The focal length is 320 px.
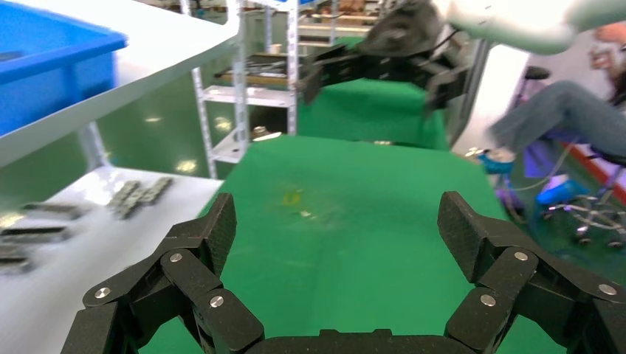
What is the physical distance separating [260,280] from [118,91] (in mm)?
321

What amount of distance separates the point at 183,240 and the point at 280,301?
36.4 cm

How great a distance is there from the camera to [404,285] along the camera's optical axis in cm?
48.6

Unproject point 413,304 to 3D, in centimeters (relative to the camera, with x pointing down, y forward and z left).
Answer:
(17.8, 45.8, -14.2)

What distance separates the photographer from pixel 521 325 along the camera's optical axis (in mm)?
435

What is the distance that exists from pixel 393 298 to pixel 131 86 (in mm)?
470

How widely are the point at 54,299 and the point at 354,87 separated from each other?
4.958ft

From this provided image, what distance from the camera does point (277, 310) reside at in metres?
0.439

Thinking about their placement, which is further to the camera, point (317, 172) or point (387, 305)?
point (317, 172)

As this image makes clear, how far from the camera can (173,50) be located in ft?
1.854

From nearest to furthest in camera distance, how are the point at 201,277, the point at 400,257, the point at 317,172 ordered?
the point at 201,277
the point at 400,257
the point at 317,172

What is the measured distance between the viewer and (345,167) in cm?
75.2

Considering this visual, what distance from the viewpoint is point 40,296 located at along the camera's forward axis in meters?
0.539

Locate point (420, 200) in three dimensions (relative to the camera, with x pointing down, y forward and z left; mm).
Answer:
(40, 662, -220)

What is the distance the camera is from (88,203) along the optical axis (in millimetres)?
744

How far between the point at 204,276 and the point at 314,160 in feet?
2.239

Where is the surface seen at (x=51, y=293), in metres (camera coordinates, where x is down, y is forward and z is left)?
(0.193, 0.545, 0.450)

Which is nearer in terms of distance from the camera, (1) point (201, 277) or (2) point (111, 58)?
(1) point (201, 277)

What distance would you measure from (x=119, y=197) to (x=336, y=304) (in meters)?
0.584

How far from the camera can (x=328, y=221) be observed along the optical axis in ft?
1.957

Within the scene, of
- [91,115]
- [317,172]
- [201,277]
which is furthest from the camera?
[317,172]

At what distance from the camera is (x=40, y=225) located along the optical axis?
26.40 inches
